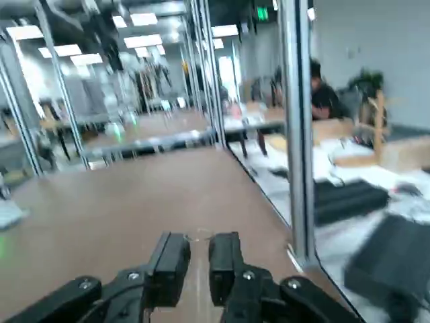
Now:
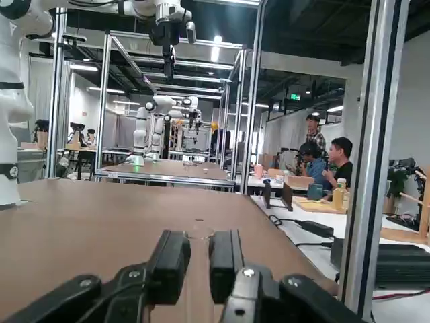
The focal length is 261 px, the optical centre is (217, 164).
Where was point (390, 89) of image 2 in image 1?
[304, 85]
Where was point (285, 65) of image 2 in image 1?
out of view
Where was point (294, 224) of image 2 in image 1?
[267, 172]
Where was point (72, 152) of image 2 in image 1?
[49, 130]
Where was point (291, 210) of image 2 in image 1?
[265, 155]
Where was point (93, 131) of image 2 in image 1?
[62, 101]
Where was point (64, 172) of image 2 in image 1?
[49, 152]
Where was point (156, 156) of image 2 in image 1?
[135, 114]
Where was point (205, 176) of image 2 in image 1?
[187, 129]
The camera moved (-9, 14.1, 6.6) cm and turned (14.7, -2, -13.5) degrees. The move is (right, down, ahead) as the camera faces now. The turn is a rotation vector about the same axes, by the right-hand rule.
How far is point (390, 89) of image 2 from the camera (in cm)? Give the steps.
In image 1: (304, 85)
Lens distortion: small
Without the rotation = (304, 85) rotated by (-14.7, 2, 13.5) degrees = (319, 176)
Parallax in y = 176 - 89 = 87 px
Pixels from centre = 176 - 164 = 12 px
Depth = (focal length · move down - pixels from centre · move ahead) / parallax = (261 · 14.1 - 12 · 6.6) / 87 = (3680.1 - 79.2) / 87 = 3600.9 / 87 = 41.4 cm
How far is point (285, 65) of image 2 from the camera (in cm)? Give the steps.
In image 1: out of view, so can't triangulate
Depth by eye ≈ 512.5 cm
